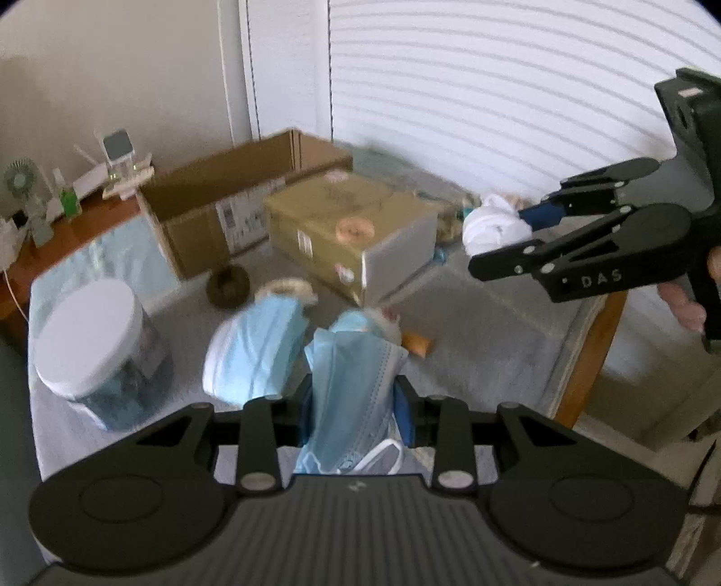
Of the two, the spot at pixel 269,316 and the spot at pixel 291,45, which is closest to the camera?
(a) the spot at pixel 291,45 (b) the spot at pixel 269,316
Answer:
b
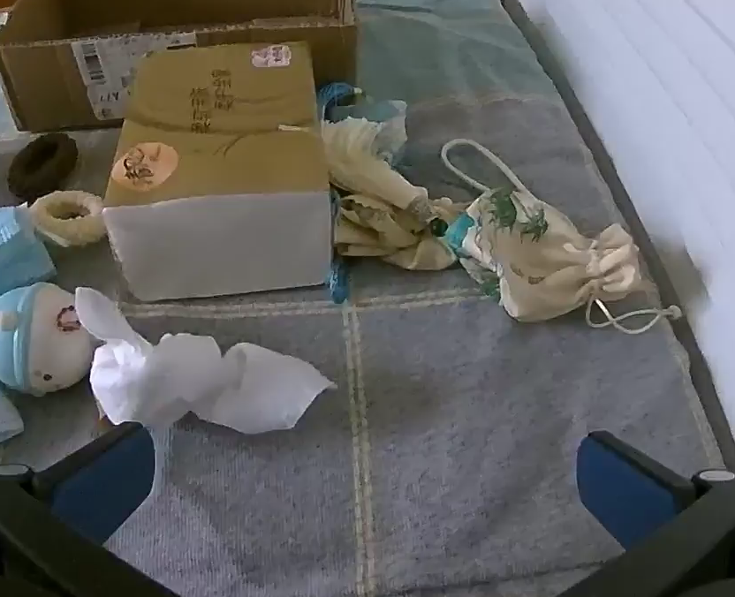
Of the two, the spot at pixel 246,228 and the spot at pixel 720,506, which is closest to the camera?
(a) the spot at pixel 720,506 (b) the spot at pixel 246,228
Answer:
a
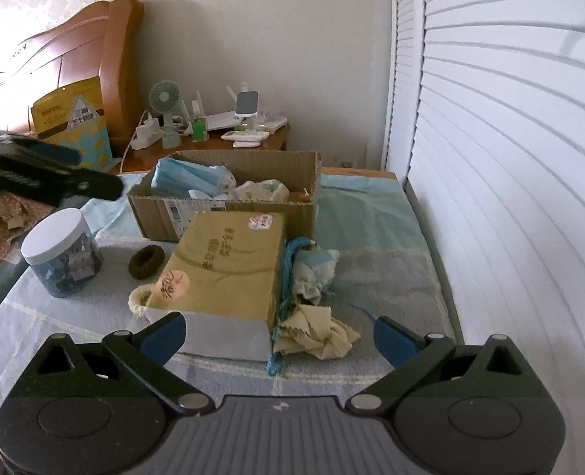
Of the two, the spot at pixel 283,70 and the spot at pixel 287,384, which is closest to the camera?
(a) the spot at pixel 283,70 (b) the spot at pixel 287,384
Answer:
b
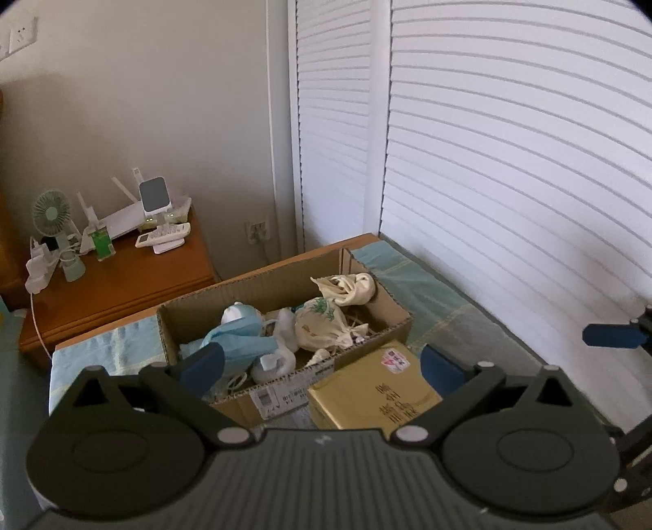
Of the two, the spot at pixel 109,245 and the spot at pixel 362,79, which is closest to the camera?
(a) the spot at pixel 362,79 (b) the spot at pixel 109,245
Answer:
a
